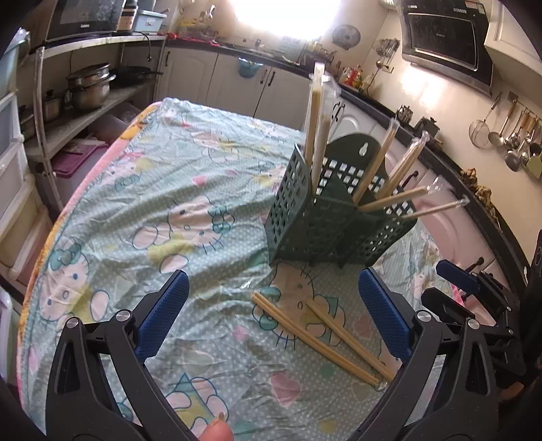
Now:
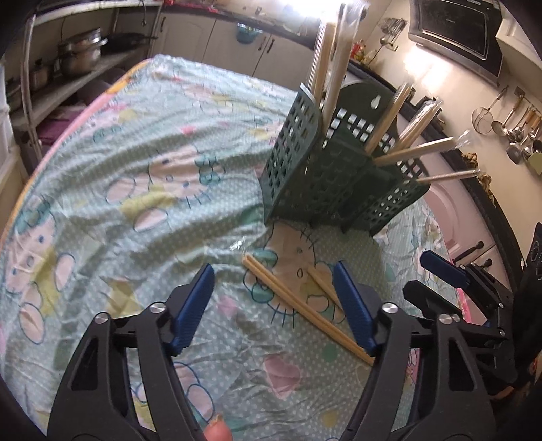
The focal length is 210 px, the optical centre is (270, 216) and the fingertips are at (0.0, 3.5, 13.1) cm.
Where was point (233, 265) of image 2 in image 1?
[243, 301]
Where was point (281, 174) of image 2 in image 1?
[281, 224]
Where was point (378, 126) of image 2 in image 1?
[367, 172]
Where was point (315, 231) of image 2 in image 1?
[314, 269]
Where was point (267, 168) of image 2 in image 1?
[270, 216]
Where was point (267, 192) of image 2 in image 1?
[271, 237]
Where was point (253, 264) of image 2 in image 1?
[260, 299]
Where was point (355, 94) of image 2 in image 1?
[344, 145]
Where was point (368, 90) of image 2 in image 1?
[355, 140]
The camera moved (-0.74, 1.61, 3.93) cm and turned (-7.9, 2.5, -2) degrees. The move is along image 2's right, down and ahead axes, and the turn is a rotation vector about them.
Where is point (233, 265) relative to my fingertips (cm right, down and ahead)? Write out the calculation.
Same point in image 1: (243, 301)
Lens distortion: small
Without the rotation = (243, 301) rotated by (7.9, -2.5, 2) degrees = (233, 268)
Parallax in y = 268 - 265 = 3 px, too small to triangulate
Estimated depth ~ 17.1 cm
Right of the camera ~ -3.2 cm
Down from the camera ~ 4.1 cm
Offset = (right, down, depth) - fingertips = (-3.2, 4.1, 17.1) - (0.0, 3.5, 13.1) = (-3.2, 0.6, 4.0) cm
Between the fingers? no
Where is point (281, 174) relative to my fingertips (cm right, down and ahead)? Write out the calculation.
Same point in image 1: (281, 224)
Lens distortion: small
Without the rotation = (281, 224) rotated by (7.9, -2.5, 2) degrees = (272, 195)
Parallax in y = 195 - 174 = 21 px
Pixels from centre = 195 - 216 = -21 px
Depth = (focal length * move down - pixels from centre * move ahead) / parallax = (210 * 1.61 - (-21) * 3.93) / 21 = (338.1 - (-82.53)) / 21 = 420.63 / 21 = 20.0 cm
Right of the camera = (x - centre x) * depth / focal length = (281 - 270) * 20.0 / 210 = 1.0 cm
Down from the camera = (y - centre y) * depth / focal length = (174 - 216) * 20.0 / 210 = -4.0 cm
Offset = (right, down, depth) - fingertips = (1.0, -4.0, 20.0) - (0.0, 3.5, 13.1) = (1.0, -7.5, 6.9) cm
Between the fingers? no
